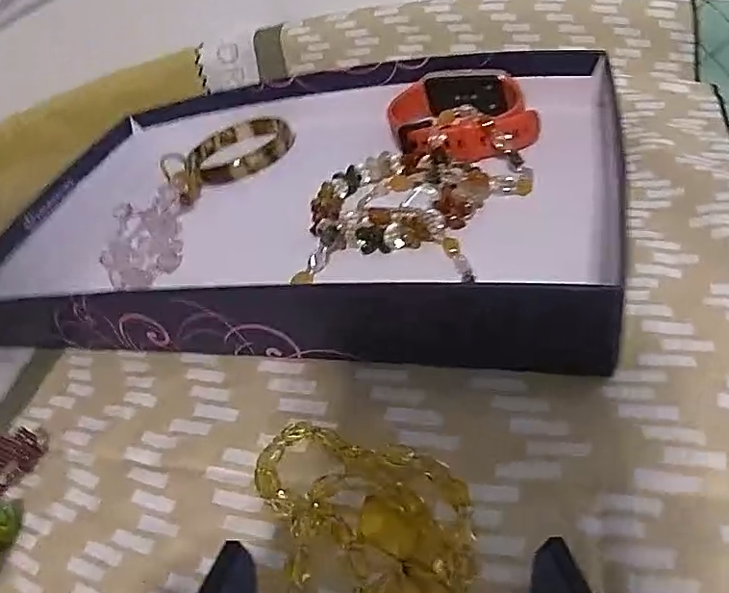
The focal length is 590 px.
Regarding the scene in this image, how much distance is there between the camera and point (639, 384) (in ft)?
0.478

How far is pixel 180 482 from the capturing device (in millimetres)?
161

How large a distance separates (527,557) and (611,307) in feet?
0.206

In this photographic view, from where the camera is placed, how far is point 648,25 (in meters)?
0.307

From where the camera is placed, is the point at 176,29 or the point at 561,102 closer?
the point at 561,102

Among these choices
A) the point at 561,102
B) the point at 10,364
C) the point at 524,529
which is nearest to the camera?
the point at 524,529

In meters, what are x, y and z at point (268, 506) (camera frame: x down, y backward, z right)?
(0.055, -0.147, -0.026)

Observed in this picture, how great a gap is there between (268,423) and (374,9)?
1.008 ft

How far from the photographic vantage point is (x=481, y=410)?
0.153m

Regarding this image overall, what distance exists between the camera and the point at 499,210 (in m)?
0.220

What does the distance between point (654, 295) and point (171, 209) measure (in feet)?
0.752

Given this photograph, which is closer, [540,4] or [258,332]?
[258,332]

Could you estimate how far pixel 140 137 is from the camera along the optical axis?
1.219ft

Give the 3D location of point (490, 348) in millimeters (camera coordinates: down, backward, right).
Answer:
(14, -158, 34)

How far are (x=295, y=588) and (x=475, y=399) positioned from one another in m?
0.069

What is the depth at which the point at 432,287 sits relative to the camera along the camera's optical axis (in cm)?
15.0

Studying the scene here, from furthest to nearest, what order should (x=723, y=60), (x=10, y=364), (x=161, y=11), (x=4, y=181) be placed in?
(x=4, y=181), (x=161, y=11), (x=723, y=60), (x=10, y=364)

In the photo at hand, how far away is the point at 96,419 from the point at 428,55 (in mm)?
299

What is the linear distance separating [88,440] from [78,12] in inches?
16.70

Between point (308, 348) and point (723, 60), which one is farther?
point (723, 60)

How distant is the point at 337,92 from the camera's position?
1.052 ft

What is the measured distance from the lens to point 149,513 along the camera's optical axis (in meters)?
0.155

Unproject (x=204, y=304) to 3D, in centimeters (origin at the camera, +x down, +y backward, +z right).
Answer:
(0.2, -18.1, -5.0)
